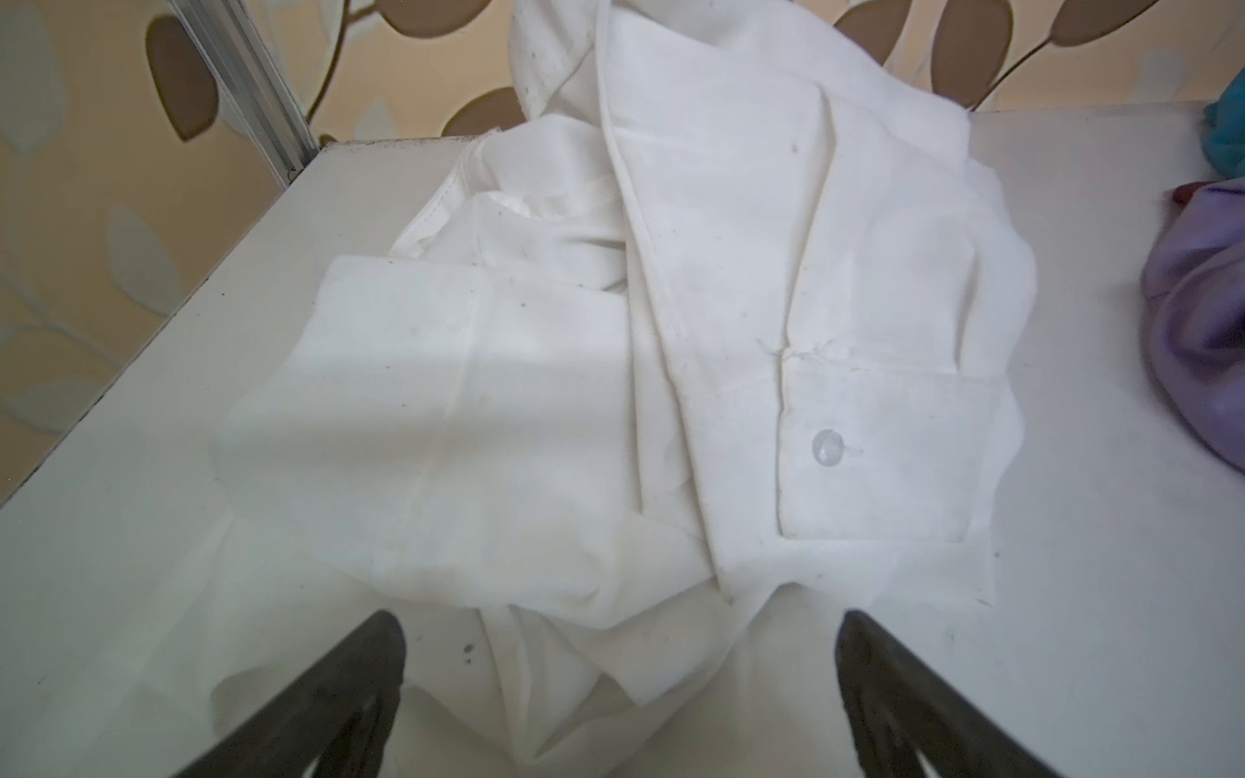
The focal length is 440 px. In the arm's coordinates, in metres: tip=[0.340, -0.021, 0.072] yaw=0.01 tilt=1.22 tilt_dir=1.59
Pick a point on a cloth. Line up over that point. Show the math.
Cloth: at (650, 395)
Where the gripper would land: (620, 675)
Offset right in the picture ≈ 0.011 m
Offset up in the picture ≈ 0.061 m
Picture right, in the arm's axes = (cos(yaw), sin(yaw)) = (cos(0.01), sin(0.01)) = (1.000, 0.010)
Picture up, in the arm's axes = (-sin(yaw), cos(yaw)) = (-0.010, 1.000)
Move = offset right · picture right + offset up · picture up = 0.011 · (1.000, 0.010) + 0.061 · (-0.010, 1.000) = (0.010, 0.061) m
Target = tip + move = (0.340, -0.021) + (0.010, 0.061) = (0.350, 0.040) m
Length of the move = √(0.010² + 0.061²) = 0.062 m
Lined up before moving (within 0.02 m)? 0.062 ≥ 0.02, so no
